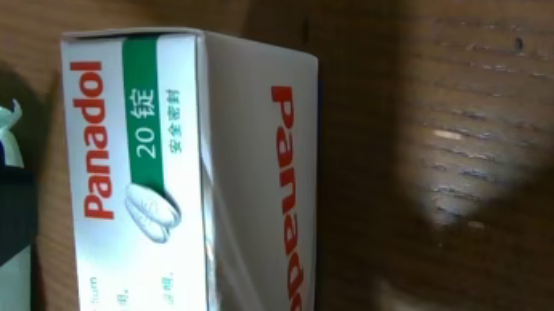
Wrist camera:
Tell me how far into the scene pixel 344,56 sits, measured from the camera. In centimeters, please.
10.9 centimeters
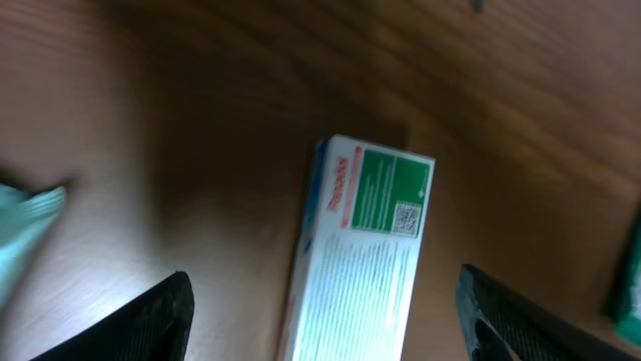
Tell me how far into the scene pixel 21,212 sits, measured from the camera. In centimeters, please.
10.8 centimeters
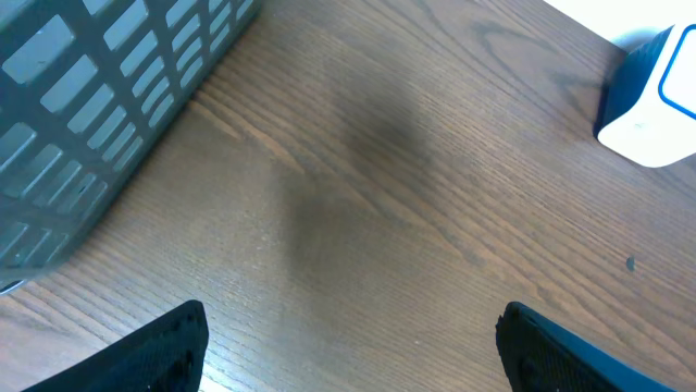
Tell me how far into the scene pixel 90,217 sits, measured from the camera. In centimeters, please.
23.5 centimeters
